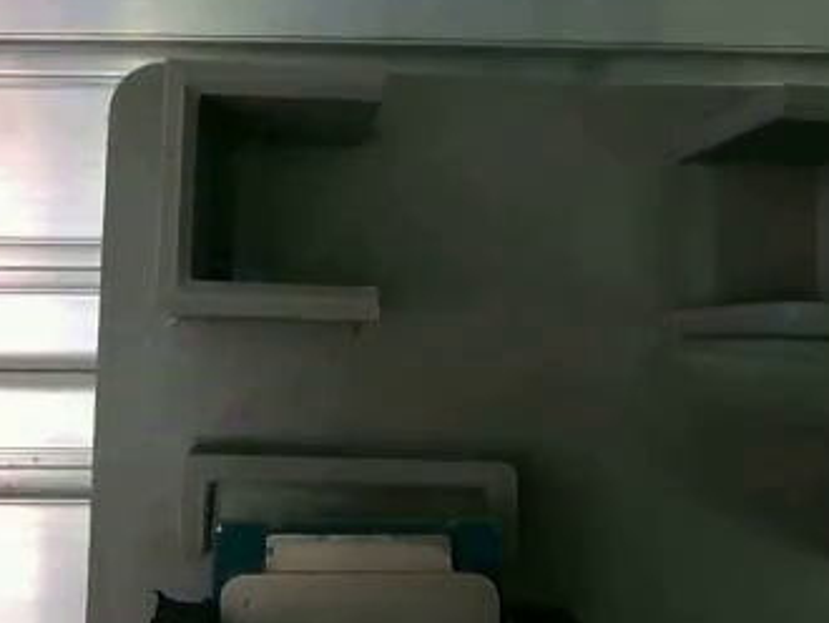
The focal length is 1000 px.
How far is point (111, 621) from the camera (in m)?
0.180
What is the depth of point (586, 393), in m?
0.185
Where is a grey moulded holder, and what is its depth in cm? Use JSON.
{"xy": [260, 139], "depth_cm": 18.1}
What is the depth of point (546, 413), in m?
0.185
